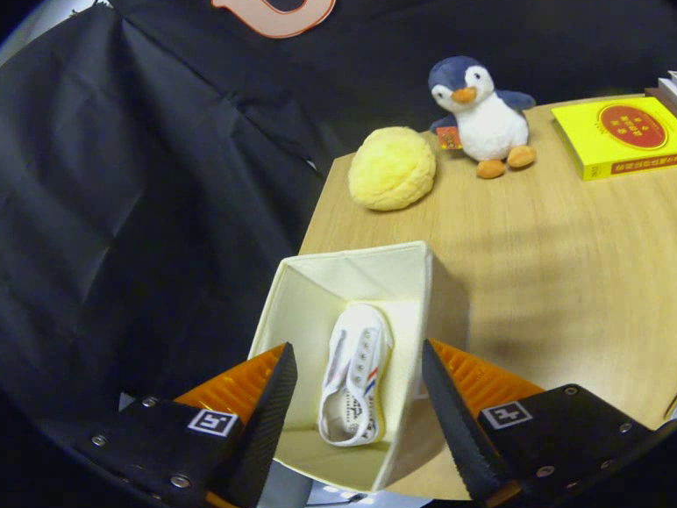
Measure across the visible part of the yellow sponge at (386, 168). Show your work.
True size ≈ 14.1 cm
Edge pixels: (350, 168), (435, 168)
Size in pixels = 435 - 350 = 85 px
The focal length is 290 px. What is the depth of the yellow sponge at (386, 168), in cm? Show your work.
Distance from the camera = focal length × true size / size in pixels = 290 × 14.1 / 85 = 48.1 cm
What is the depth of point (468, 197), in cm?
45.0
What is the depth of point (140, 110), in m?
0.618
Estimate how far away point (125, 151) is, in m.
0.594
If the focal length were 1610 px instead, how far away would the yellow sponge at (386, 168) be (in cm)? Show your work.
Distance from the camera = focal length × true size / size in pixels = 1610 × 14.1 / 85 = 267.1 cm
